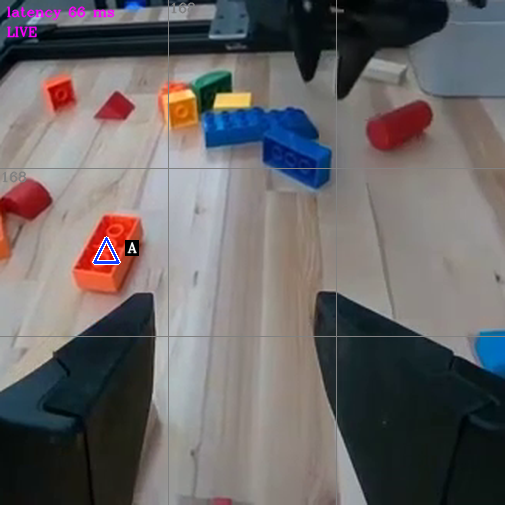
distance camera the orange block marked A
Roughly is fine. 38 cm.
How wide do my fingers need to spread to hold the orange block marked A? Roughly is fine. 4 cm.
